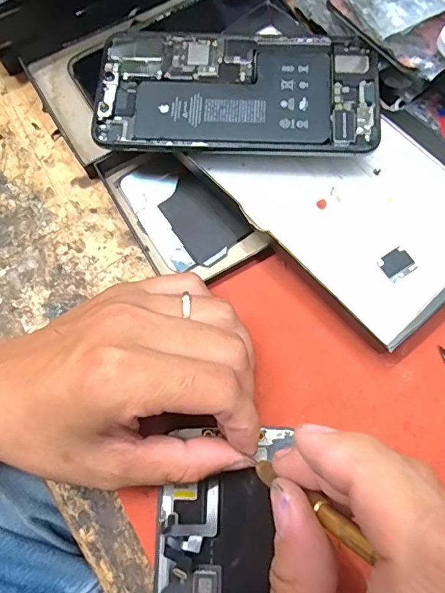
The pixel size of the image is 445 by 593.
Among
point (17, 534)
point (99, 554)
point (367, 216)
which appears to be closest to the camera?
point (99, 554)

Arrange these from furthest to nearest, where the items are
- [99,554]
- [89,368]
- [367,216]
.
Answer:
1. [367,216]
2. [99,554]
3. [89,368]

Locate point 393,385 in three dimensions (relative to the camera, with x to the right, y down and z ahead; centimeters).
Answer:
(9.2, 4.8, 24.8)

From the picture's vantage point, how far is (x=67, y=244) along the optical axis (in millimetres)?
277

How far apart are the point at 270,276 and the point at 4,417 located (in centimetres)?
15.2

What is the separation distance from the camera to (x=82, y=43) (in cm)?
30.7

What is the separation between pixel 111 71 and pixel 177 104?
4.5cm

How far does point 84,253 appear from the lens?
0.275 metres

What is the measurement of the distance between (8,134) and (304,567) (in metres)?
0.293

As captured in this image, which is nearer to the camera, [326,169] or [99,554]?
[99,554]

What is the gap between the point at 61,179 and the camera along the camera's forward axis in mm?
289

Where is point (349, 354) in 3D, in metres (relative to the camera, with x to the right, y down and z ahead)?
(0.070, 0.032, 0.253)

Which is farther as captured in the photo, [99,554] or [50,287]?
[50,287]

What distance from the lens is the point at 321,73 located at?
257 millimetres

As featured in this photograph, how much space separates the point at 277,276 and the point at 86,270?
0.112 metres

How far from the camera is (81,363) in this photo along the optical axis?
0.182 m

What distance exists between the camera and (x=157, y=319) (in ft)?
0.658

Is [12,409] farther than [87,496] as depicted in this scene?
No

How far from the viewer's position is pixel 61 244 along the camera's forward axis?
0.277 metres

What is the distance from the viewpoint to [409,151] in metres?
0.267

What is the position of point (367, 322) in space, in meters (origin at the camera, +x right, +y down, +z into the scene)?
(0.076, 0.014, 0.242)

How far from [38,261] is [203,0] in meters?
0.207

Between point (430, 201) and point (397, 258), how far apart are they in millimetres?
41
